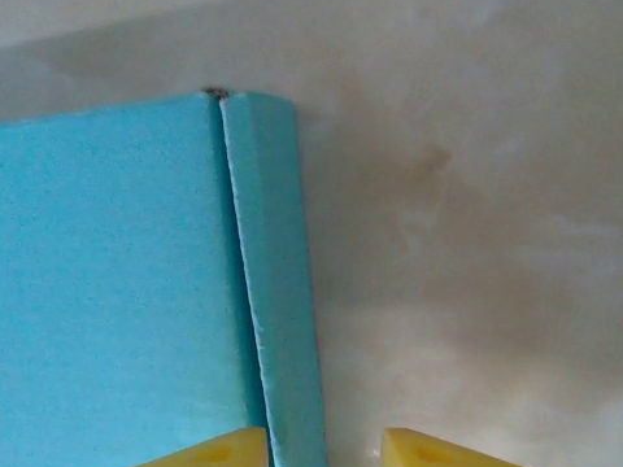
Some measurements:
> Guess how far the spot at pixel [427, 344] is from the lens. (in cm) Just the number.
11.3
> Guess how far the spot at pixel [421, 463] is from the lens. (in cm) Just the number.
7.3
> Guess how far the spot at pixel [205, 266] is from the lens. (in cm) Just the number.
10.1
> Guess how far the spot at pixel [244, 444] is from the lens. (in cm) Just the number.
8.0
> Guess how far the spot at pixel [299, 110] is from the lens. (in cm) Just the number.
11.5
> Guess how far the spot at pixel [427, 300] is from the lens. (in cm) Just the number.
11.2
